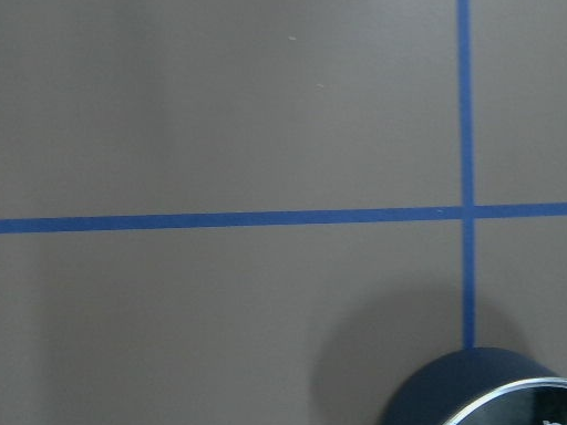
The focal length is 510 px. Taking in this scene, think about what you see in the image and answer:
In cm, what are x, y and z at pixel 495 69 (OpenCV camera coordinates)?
(16.1, -10.9, 38.2)

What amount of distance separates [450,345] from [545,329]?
7.8 cm

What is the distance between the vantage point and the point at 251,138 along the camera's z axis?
0.372 meters

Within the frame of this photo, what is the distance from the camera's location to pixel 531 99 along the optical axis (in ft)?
1.261

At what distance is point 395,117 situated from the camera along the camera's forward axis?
0.379m

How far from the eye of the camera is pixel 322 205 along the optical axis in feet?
1.240

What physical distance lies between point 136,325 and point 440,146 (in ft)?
0.846

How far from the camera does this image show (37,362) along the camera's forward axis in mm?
369

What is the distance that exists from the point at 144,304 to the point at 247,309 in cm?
7.3

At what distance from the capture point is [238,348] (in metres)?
0.379

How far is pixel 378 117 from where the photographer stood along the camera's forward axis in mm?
378

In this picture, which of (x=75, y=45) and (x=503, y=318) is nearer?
(x=75, y=45)

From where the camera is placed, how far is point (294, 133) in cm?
37.4

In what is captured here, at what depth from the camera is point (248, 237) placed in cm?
37.6

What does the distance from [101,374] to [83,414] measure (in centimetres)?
3.1

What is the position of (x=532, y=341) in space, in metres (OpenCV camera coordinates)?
(0.193, 0.100, 0.393)

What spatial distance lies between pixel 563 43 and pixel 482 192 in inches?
5.17

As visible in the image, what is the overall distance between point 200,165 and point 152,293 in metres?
0.098

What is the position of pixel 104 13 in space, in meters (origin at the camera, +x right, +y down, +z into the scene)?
(-0.125, -0.139, 0.362)
